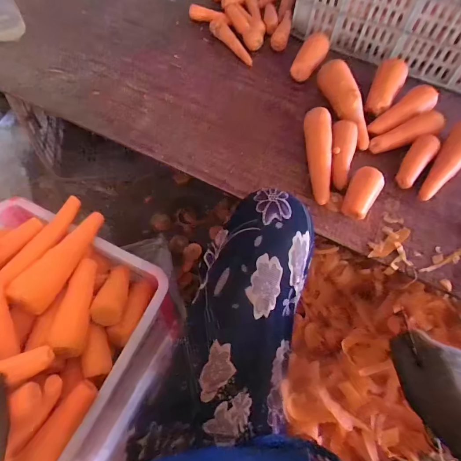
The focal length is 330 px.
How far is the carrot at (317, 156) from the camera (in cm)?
58.3
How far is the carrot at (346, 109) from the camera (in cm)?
64.4
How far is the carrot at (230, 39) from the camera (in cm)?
75.1
